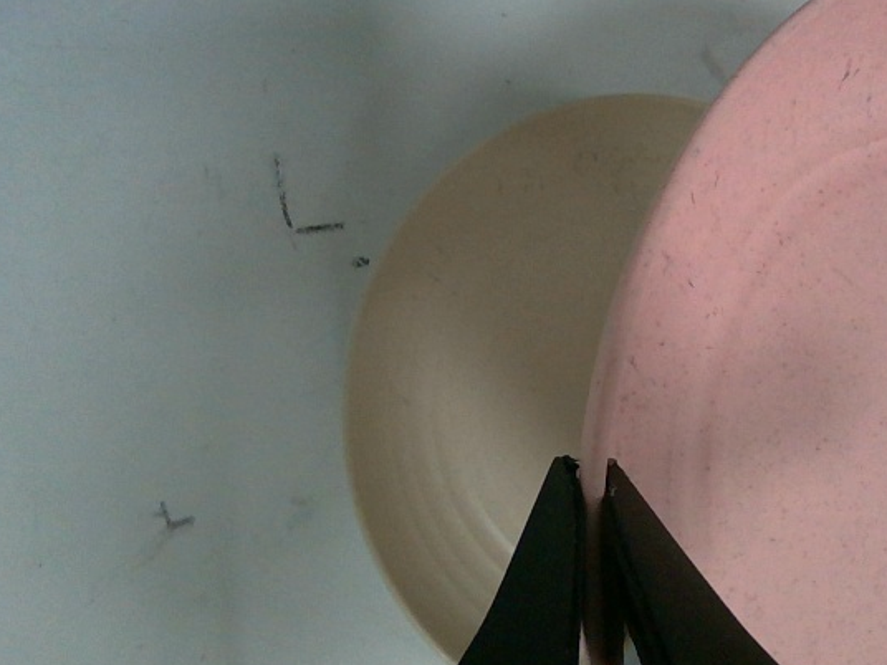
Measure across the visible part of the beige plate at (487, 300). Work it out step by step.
Real size ≈ 16.4 cm
Opposite edges: (393, 585), (571, 104)
Apparent size = √((571 − 393)² + (585 − 104)²) = 513 px
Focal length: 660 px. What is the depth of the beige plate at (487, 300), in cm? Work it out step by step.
Depth = focal length × real size / apparent size = 660 × 16.4 / 513 = 21.1 cm
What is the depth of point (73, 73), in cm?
22.4
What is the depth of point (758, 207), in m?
0.14
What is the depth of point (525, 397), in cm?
22.8
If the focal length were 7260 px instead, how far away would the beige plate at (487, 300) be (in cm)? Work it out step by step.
Depth = focal length × real size / apparent size = 7260 × 16.4 / 513 = 232.1 cm
